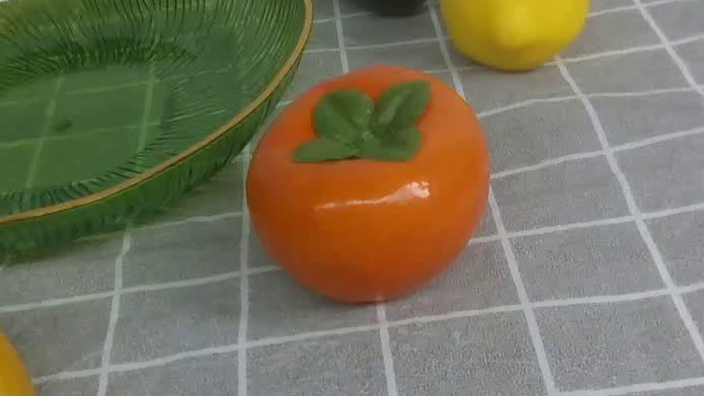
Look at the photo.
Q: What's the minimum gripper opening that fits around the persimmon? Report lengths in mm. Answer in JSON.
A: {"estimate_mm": 82}
